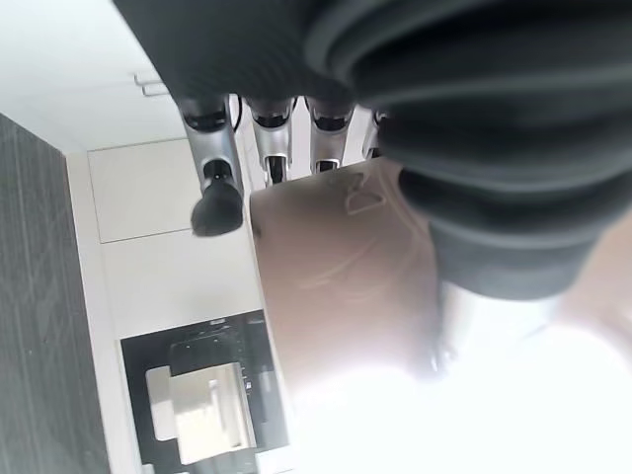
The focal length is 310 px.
1. What's the distance to the spot at (x=446, y=393) from the camera position? Answer in a sentence.
From the lens, the spot at (x=446, y=393) is about 8.4 cm away.
2. need distance the spot at (x=446, y=393) to the spot at (x=209, y=406)
Answer in a sentence.
The distance of the spot at (x=446, y=393) from the spot at (x=209, y=406) is about 112.8 cm.
3. how far is the spot at (x=91, y=331) from the spot at (x=366, y=352) in real life
Answer in a sentence.
The actual distance between the spot at (x=366, y=352) and the spot at (x=91, y=331) is close to 146.3 cm.
4. Camera-to-spot at (x=393, y=316) range? Answer in a sentence.
The z-distance from the camera to the spot at (x=393, y=316) is 8.9 cm.
